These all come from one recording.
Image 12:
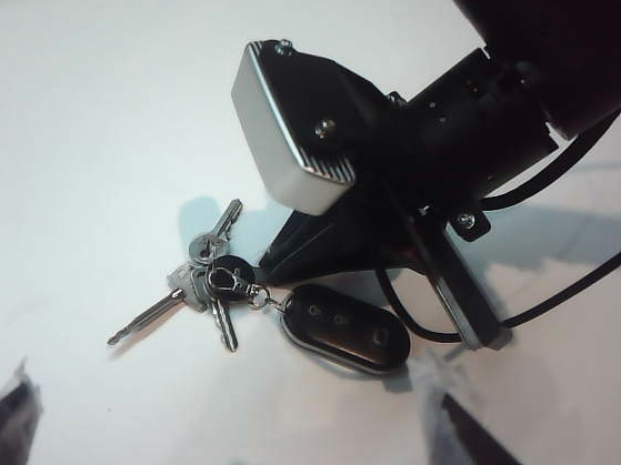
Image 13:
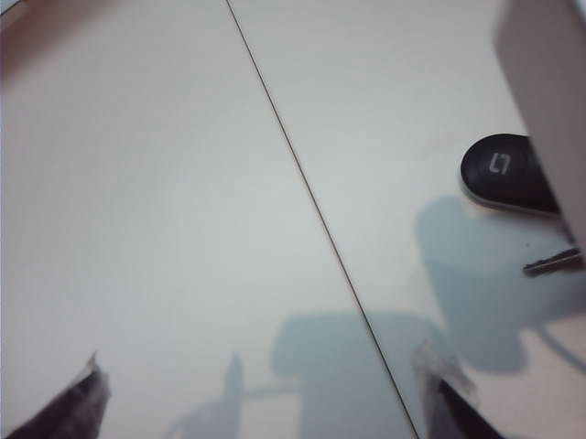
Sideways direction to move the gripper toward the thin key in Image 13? right
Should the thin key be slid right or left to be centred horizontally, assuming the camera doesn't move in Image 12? right
